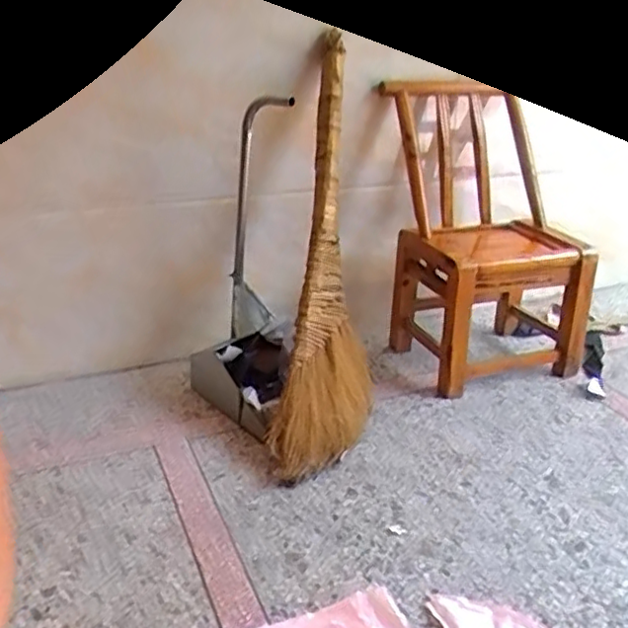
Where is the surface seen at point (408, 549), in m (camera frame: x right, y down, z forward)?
(0.151, 0.378, 1.072)

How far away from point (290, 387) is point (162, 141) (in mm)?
587

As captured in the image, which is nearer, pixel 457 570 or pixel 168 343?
pixel 457 570

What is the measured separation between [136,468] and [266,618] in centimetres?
41.6

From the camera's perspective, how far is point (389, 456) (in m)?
1.297

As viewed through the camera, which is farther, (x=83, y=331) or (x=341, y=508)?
(x=83, y=331)

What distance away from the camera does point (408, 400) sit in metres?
1.465

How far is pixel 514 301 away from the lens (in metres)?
1.717

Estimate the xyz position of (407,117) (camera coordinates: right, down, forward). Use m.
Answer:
(0.210, -0.442, 1.506)

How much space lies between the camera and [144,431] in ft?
4.468

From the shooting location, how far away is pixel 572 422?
4.556 feet

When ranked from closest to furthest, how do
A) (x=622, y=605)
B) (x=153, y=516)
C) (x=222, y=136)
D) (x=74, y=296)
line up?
(x=622, y=605) < (x=153, y=516) < (x=222, y=136) < (x=74, y=296)

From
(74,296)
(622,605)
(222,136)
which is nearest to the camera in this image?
(622,605)

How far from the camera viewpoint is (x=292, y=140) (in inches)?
57.85

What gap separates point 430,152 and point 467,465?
2.537 ft

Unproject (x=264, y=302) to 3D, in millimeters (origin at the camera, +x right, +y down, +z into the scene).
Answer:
(-110, -25, 1472)

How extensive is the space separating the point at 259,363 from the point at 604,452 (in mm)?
706

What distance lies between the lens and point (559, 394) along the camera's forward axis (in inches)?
57.59

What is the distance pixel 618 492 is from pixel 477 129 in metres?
0.873

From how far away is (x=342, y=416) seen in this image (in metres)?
1.301

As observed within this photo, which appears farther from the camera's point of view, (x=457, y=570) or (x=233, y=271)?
(x=233, y=271)

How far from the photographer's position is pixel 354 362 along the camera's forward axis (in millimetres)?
1379

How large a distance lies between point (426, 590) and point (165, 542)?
419 millimetres
